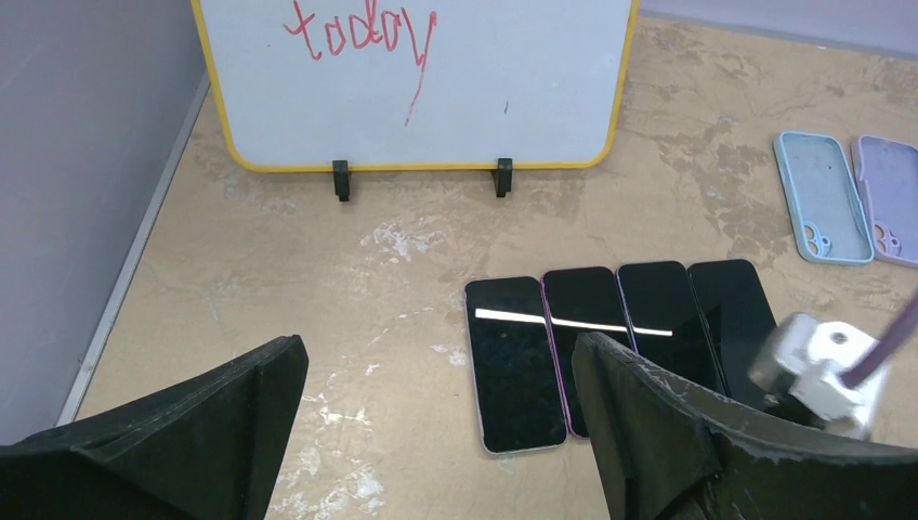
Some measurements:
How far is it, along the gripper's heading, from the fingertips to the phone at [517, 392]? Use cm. 9.9
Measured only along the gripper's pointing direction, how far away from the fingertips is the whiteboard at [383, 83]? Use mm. 292
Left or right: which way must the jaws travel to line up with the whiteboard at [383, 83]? left
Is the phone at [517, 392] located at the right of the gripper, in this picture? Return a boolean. true
